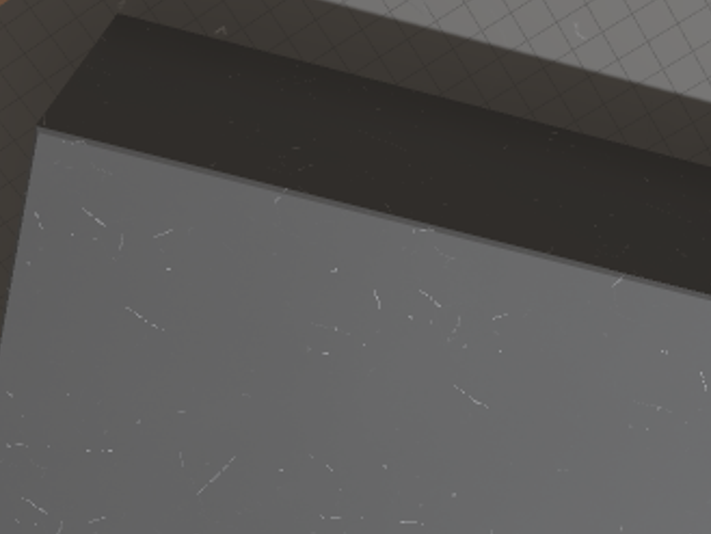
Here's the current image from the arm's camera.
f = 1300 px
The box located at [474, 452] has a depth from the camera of 9.9 in.
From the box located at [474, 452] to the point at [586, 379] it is 1.0 in.
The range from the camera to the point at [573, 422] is 9.8 in.
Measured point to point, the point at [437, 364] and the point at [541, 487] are 1.4 in apart.
